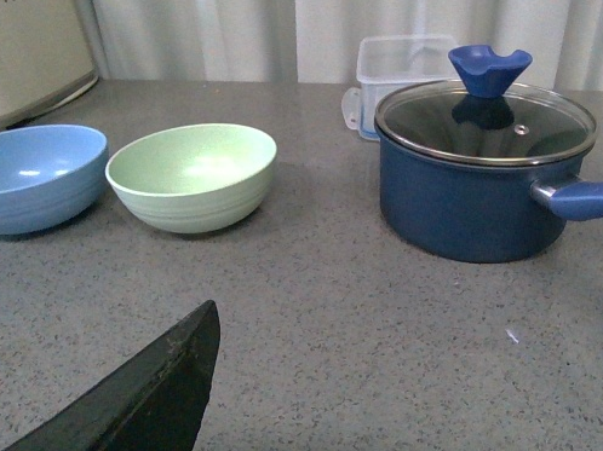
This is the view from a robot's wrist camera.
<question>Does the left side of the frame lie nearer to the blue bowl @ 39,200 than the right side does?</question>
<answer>yes</answer>
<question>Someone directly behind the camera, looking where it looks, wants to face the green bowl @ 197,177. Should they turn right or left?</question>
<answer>left</answer>
